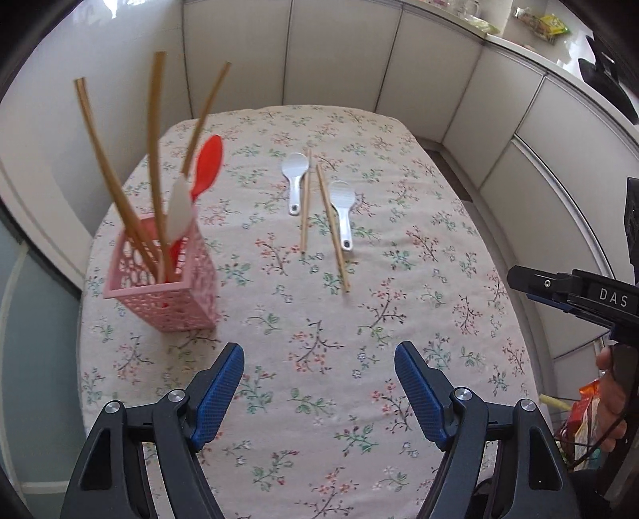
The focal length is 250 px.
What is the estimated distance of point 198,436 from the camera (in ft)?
0.19

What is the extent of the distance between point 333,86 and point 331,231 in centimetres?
85.9

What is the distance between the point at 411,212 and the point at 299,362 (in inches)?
10.60

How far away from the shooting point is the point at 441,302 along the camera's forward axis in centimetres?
28.4

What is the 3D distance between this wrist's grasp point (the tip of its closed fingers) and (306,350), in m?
0.11

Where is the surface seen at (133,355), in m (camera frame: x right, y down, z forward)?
(-0.202, 0.080, 0.199)

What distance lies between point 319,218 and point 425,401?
0.917ft

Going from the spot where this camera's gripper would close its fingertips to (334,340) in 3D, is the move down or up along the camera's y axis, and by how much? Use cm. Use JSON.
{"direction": "down", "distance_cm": 2.6}

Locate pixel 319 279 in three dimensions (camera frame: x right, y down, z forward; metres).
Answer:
(-0.001, -0.001, 0.277)

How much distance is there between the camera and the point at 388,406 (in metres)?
0.22

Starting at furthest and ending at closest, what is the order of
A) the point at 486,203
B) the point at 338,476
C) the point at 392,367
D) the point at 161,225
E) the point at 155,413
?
the point at 486,203 → the point at 392,367 → the point at 338,476 → the point at 161,225 → the point at 155,413

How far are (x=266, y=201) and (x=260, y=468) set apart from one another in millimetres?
326

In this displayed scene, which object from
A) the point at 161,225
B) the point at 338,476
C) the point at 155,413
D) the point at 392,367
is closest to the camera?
the point at 155,413

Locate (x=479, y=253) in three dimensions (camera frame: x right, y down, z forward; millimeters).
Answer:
(252, -43, 333)

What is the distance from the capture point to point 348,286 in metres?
0.28

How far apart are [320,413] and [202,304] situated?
0.14m

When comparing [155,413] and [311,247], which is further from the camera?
[311,247]

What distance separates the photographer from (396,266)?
0.982 feet

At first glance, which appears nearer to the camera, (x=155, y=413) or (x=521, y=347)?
(x=155, y=413)

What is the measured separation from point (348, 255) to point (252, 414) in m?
0.21

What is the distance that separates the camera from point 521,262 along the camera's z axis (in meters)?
0.67

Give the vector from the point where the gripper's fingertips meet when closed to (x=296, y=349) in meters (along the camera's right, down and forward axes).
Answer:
(-0.023, 0.033, 0.105)

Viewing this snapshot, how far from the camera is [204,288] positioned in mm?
202

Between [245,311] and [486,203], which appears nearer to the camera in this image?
[245,311]

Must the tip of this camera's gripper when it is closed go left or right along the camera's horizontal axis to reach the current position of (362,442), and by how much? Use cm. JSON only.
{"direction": "right", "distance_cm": 4.1}

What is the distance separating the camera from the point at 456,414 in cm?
6.5

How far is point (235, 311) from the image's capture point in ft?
0.80
